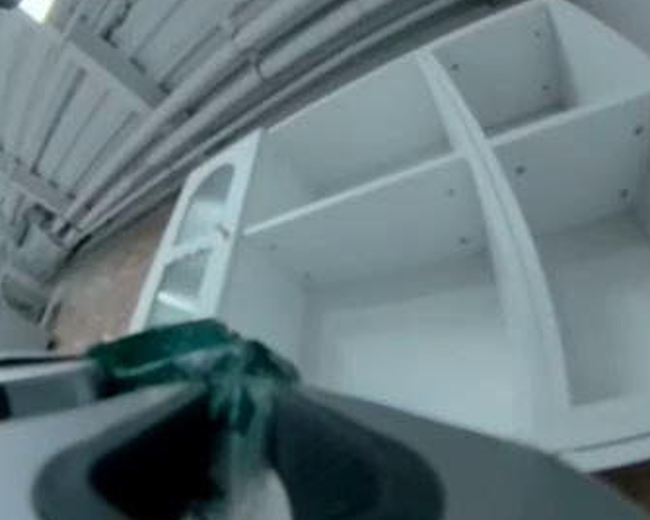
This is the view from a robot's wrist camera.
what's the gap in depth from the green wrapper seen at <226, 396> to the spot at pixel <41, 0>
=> 49.2 centimetres
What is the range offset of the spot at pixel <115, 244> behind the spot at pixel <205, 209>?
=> 118.9 centimetres
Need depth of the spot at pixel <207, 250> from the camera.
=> 53.0 centimetres
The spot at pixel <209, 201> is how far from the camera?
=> 65.6 centimetres
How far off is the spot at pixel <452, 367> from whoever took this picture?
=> 47.0 centimetres
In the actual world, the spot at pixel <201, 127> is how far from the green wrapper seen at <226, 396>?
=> 147.4 centimetres
